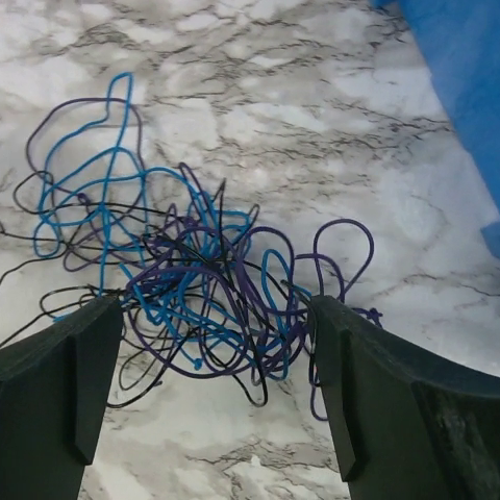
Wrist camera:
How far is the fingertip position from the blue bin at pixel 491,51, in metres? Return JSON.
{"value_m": 0.120}
